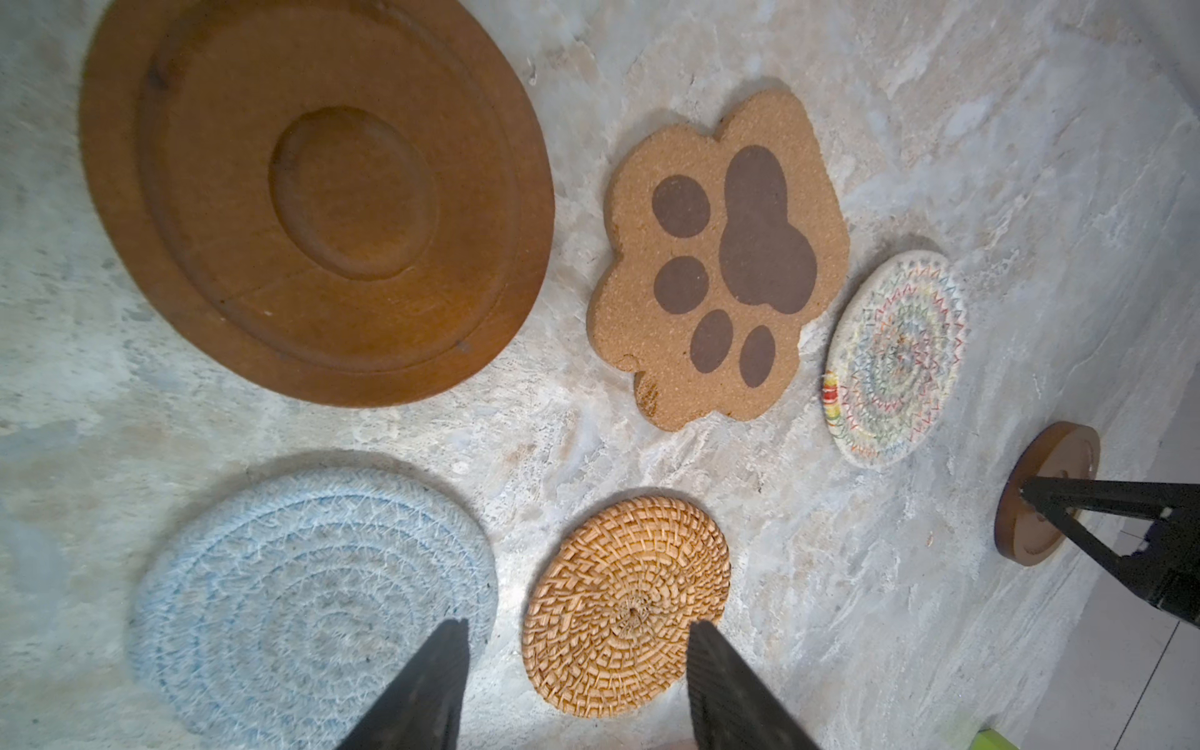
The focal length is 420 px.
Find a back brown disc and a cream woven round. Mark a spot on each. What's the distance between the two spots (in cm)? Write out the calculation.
Back brown disc: at (319, 165), depth: about 11.1 cm
Cream woven round: at (635, 579), depth: about 19.2 cm
Difference in the image plane: about 16.4 cm
Depth difference = 19.2 - 11.1 = 8.1 cm
Total distance = sqrt(difference in the image plane^2 + depth difference^2) = sqrt(16.4^2 + 8.1^2) = 18.3 cm
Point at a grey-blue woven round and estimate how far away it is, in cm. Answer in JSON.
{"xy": [297, 592], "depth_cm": 13.7}
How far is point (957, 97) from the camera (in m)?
0.202
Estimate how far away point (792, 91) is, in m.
0.167
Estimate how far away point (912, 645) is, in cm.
32.3
